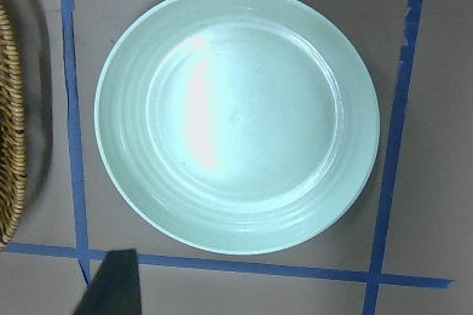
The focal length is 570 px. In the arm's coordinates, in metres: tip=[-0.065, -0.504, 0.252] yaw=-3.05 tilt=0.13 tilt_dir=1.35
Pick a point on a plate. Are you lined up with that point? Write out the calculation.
Plate: pixel (237, 106)
Spot straight below the gripper: (305, 63)
Error right in the picture: about -0.049 m
Error up in the picture: about -0.032 m
Picture right, in the arm's axes = (cos(yaw), sin(yaw)) = (cos(-3.05), sin(-3.05)) = (-0.996, -0.091)
Picture up, in the arm's axes = (-sin(yaw), cos(yaw)) = (0.091, -0.996)
Move = error right * picture right + error up * picture up = -0.049 * (-0.996, -0.091) + (-0.032) * (0.091, -0.996) = (0.046, 0.036) m
Goal = tip + move = (-0.065, -0.504) + (0.046, 0.036) = (-0.019, -0.468) m
Length of the move = sqrt(0.046^2 + 0.036^2) = 0.058 m
Lined up (within 0.02 m)? 0.058 >= 0.02, so no
